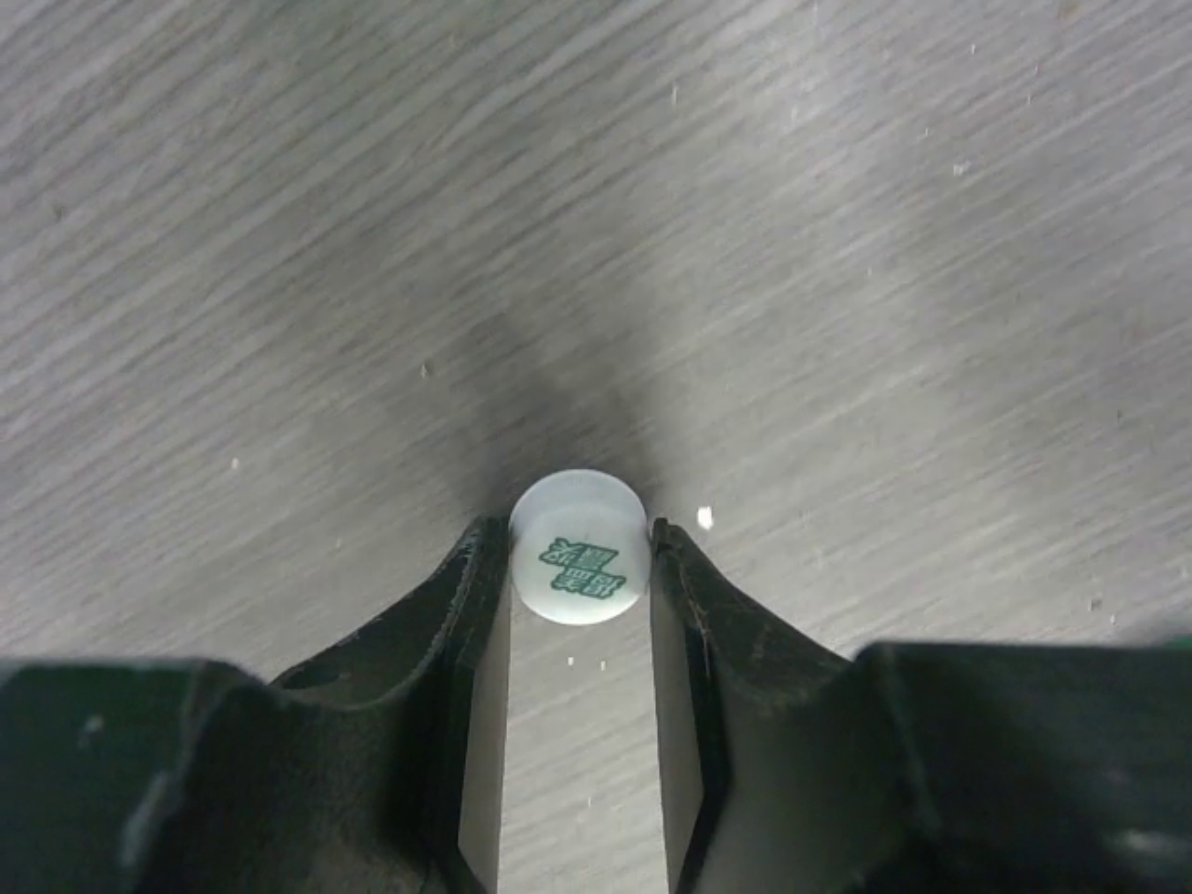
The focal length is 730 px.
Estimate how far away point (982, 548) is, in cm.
16.9
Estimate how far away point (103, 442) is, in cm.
13.8
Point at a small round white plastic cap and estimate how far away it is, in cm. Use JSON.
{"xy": [578, 526], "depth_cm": 13.6}
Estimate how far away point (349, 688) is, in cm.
3.4
